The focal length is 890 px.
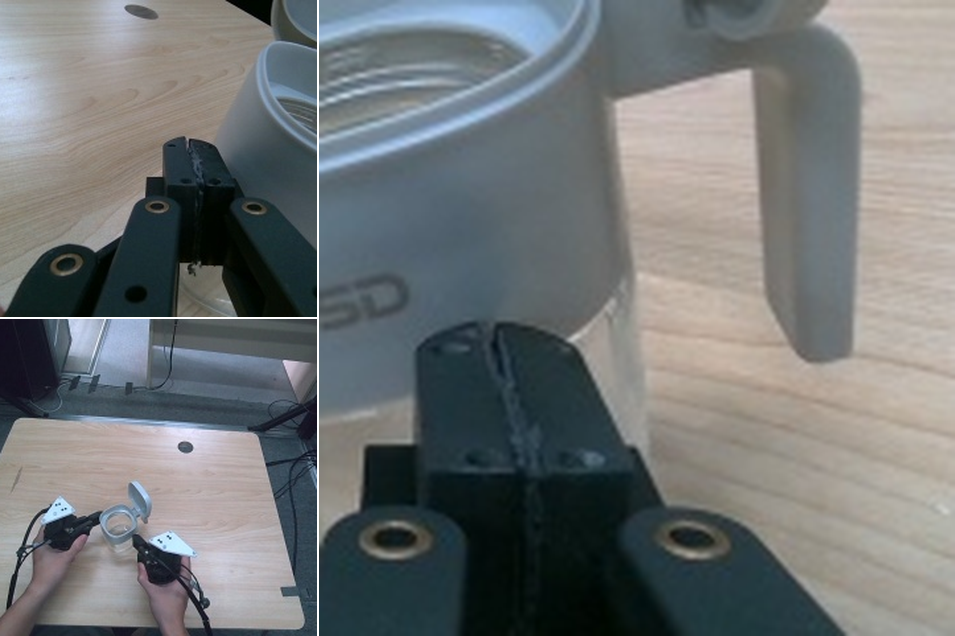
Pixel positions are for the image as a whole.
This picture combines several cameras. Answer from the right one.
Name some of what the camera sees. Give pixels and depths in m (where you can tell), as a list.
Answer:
- handle (809,185): 0.141 m
- collar (333,230)

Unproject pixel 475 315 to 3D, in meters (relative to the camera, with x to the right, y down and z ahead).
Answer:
(-0.018, 0.000, 0.096)

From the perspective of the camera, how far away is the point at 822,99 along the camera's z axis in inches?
5.25

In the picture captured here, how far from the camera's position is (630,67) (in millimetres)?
124

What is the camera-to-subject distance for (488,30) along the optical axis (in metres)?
0.14

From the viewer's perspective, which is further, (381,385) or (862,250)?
(862,250)

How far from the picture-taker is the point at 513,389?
8.8cm

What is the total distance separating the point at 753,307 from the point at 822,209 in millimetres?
68

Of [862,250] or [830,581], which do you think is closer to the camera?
[830,581]

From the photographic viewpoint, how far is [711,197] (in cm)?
24.0

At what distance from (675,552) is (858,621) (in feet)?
0.31

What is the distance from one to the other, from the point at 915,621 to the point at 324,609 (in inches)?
4.75

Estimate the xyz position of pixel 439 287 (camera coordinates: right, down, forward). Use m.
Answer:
(-0.021, -0.003, 0.093)

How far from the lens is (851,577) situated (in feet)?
0.53

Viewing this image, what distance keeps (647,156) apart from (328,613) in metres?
0.21

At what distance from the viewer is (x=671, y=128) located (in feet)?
0.87

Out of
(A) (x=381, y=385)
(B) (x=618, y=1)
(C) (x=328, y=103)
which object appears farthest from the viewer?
(C) (x=328, y=103)

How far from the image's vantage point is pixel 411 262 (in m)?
0.10
